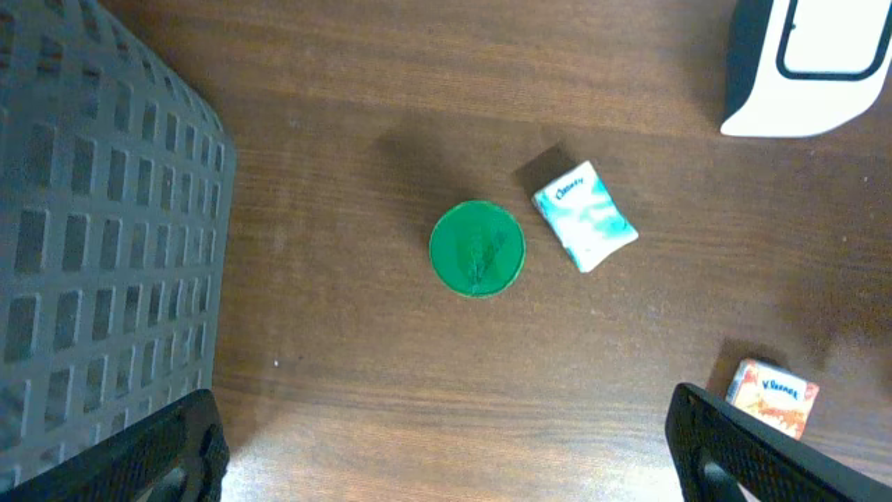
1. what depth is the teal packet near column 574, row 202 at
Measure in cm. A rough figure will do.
About 36 centimetres from the camera.
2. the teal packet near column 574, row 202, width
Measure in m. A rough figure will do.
Approximately 0.05 metres.
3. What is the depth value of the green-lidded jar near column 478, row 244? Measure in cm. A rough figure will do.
31 centimetres, roughly.
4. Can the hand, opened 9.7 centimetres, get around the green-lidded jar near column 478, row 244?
yes
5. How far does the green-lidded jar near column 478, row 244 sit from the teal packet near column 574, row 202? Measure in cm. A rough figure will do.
~10 centimetres
